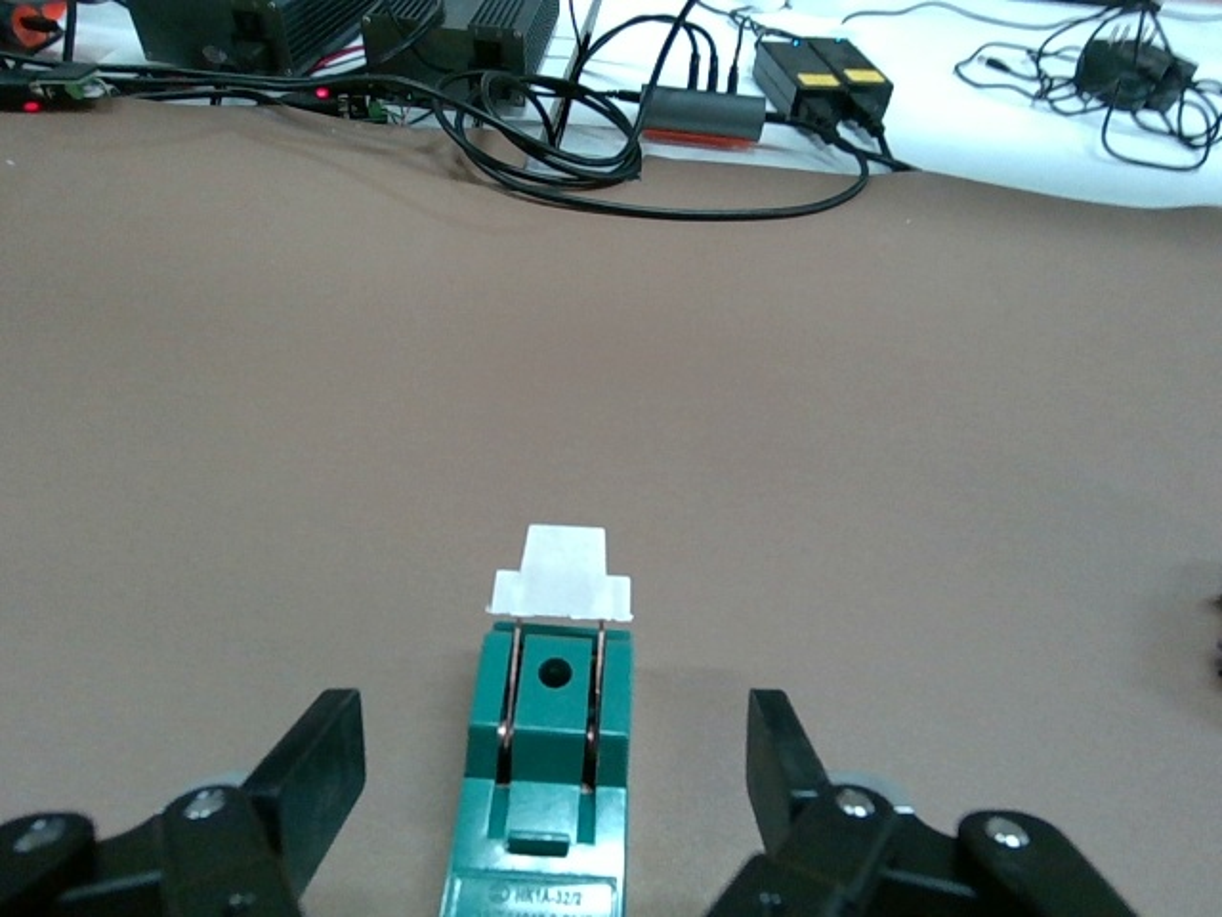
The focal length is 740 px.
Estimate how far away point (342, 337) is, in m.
0.357
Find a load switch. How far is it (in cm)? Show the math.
Location: (545, 765)
Endpoints: (469, 719), (629, 727)
Apparent size = sqrt((629 - 469)^2 + (727 - 719)^2) = 160 px
Real size: about 4.0 cm
Depth = focal length * real size / apparent size = 740 * 4.0 / 160 = 18.5 cm
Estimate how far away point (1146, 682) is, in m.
0.258
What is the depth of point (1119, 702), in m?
0.252
